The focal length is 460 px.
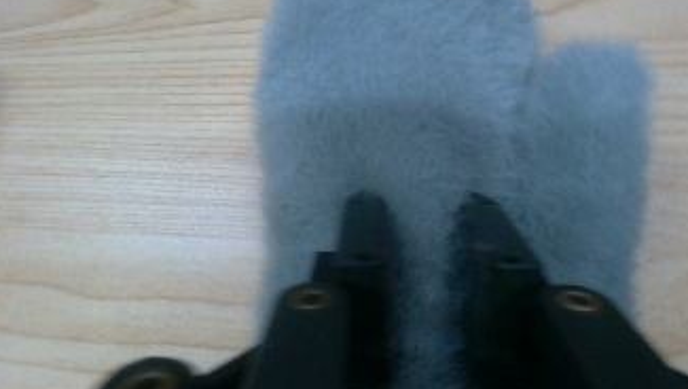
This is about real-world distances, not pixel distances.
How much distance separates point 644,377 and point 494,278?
0.027 m

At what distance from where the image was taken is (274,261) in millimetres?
119

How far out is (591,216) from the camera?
10.4cm

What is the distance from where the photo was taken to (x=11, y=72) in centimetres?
17.3

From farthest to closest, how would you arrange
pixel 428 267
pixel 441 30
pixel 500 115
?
1. pixel 441 30
2. pixel 500 115
3. pixel 428 267

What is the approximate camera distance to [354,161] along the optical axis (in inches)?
4.80

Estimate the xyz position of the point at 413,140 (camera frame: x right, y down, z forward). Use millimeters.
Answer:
(18, -14, 120)

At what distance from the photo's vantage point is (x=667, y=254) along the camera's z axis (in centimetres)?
12.0

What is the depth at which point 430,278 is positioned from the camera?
3.80 inches

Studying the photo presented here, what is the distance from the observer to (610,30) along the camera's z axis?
155 mm

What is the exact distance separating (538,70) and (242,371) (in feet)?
0.388

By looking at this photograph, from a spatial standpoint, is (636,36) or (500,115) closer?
(500,115)

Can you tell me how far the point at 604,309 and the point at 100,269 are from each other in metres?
0.130

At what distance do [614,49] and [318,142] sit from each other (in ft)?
0.348

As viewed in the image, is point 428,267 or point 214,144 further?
point 214,144

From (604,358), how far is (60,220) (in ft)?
0.487

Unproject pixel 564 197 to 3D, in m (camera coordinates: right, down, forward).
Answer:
(0.053, 0.001, 0.108)

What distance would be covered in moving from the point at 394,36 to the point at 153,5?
99 millimetres

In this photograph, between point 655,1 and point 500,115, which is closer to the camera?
point 500,115

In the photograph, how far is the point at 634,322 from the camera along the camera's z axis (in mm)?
112

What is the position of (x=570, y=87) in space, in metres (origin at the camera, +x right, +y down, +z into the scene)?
(0.066, -0.031, 0.131)

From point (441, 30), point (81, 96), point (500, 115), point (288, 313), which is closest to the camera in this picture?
point (288, 313)

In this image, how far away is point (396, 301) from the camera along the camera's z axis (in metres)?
0.094
